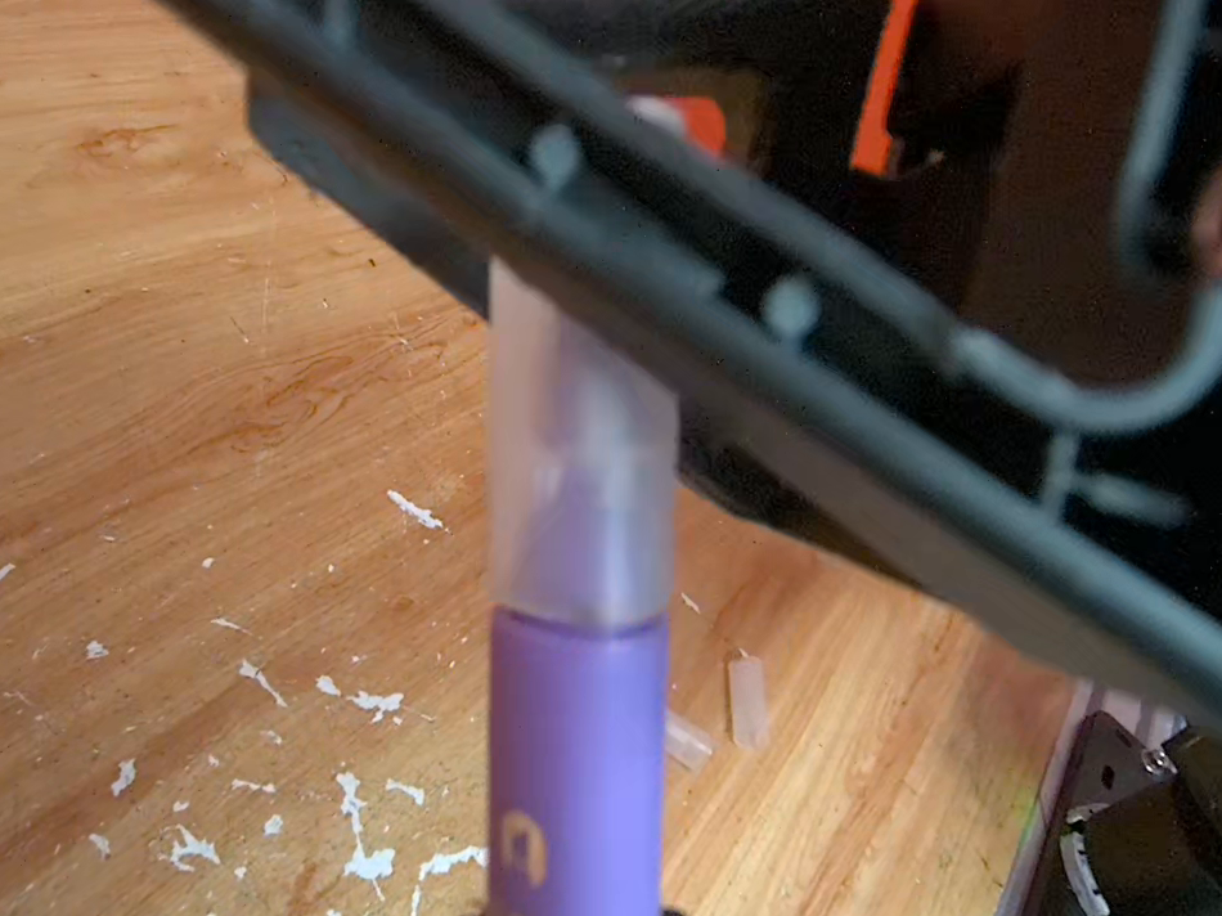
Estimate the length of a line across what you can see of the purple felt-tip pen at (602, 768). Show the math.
Real span ≈ 1.4 cm
Endpoints: (491, 767), (663, 769)
Span in the image = sqrt((663 - 491)^2 + (769 - 767)^2) = 172 px
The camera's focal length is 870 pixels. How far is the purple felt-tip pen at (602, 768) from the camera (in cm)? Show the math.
Depth = focal length * real span / span in the image = 870 * 1.4 / 172 = 7.1 cm
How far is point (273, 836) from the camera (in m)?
0.29
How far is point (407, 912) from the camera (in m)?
0.29
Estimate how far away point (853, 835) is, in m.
0.38
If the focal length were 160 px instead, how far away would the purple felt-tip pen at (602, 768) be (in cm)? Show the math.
Depth = focal length * real span / span in the image = 160 * 1.4 / 172 = 1.3 cm
